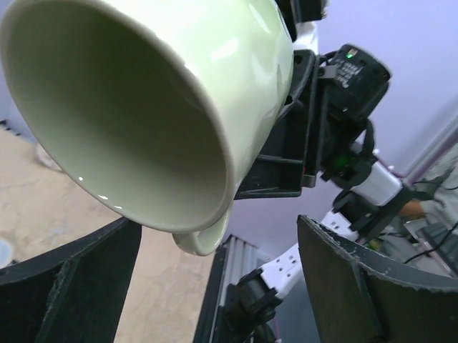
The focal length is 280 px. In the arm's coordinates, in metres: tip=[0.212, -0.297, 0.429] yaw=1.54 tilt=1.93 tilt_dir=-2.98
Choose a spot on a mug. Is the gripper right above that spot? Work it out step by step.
Mug: pixel (153, 99)
Where the gripper would land: (215, 223)
Offset right in the picture ≈ -0.056 m
Offset up in the picture ≈ 0.016 m
Picture right, in the arm's axes = (cos(yaw), sin(yaw)) = (cos(1.54), sin(1.54)) = (0.031, 1.000)
Picture up, in the arm's axes = (-sin(yaw), cos(yaw)) = (-1.000, 0.031)
Move = offset right × picture right + offset up × picture up = -0.056 × (0.031, 1.000) + 0.016 × (-1.000, 0.031) = (-0.018, -0.056) m
Goal = tip + move = (0.212, -0.297) + (-0.018, -0.056) = (0.194, -0.353) m
Distance to move = √((-0.018)² + (-0.056)²) = 0.059 m
Lined up (within 0.02 m)? 0.059 ≥ 0.02, so no
